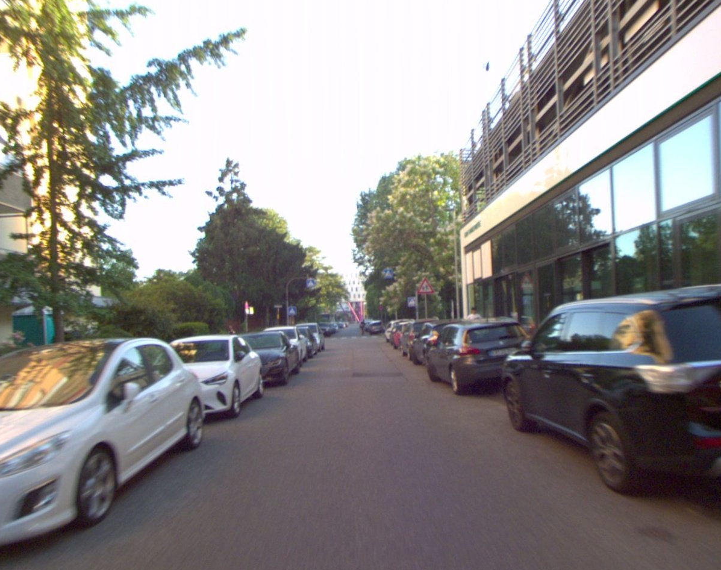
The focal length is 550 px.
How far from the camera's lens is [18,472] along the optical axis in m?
3.74

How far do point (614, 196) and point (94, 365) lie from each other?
1067cm

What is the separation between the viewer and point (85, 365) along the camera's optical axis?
5.23 meters

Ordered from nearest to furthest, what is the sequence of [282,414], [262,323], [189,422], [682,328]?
[682,328]
[189,422]
[282,414]
[262,323]

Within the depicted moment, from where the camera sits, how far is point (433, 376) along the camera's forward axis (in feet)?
44.2

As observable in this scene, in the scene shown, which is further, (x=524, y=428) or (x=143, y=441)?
(x=524, y=428)

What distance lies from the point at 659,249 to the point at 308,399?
7.54 meters

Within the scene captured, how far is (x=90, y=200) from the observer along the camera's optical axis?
15.3m

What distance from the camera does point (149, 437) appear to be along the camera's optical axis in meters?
5.41

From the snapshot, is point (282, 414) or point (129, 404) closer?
point (129, 404)

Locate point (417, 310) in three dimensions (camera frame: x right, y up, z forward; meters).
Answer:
(6.37, -3.14, 62.59)

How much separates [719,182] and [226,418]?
27.9ft

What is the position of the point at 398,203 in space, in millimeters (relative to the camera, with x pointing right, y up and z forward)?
(2409, 5030, 35827)

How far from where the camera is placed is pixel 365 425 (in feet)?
28.1

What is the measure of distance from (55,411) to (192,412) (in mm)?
2635

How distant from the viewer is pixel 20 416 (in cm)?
445

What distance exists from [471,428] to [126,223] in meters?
11.8

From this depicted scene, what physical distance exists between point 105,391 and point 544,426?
5.24 meters

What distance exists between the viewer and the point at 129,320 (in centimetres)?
1719

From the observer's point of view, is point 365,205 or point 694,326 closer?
point 694,326

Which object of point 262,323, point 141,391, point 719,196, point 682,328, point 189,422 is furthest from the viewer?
point 262,323

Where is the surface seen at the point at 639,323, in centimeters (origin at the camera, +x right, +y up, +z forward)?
(225, -33, 446)

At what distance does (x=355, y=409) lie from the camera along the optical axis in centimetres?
1028
